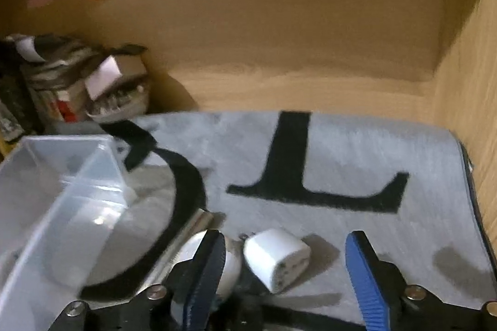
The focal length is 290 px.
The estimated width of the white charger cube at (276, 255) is 3.7 centimeters.
